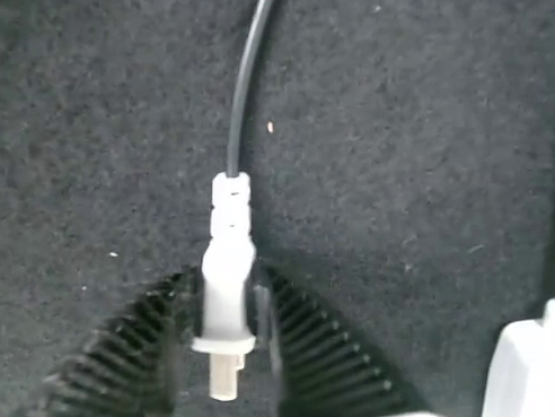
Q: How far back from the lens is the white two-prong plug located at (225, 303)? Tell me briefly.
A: Roughly 11.8 cm from the viewpoint.
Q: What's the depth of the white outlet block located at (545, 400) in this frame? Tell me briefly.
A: Close to 13.3 cm.
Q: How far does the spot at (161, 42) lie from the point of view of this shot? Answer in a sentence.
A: That's 10.3 cm.
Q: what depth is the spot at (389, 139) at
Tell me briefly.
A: Roughly 11.5 cm from the viewpoint.
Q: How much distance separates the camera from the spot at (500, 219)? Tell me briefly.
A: 12.4 cm.
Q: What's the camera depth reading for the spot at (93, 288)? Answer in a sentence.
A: It's about 12.8 cm away.
